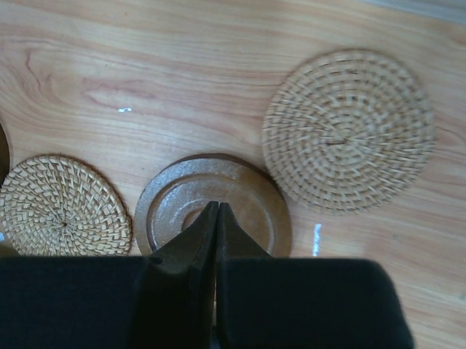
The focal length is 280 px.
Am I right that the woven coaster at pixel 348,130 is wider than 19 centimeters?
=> no
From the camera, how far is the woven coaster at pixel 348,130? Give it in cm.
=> ~16.3 centimeters
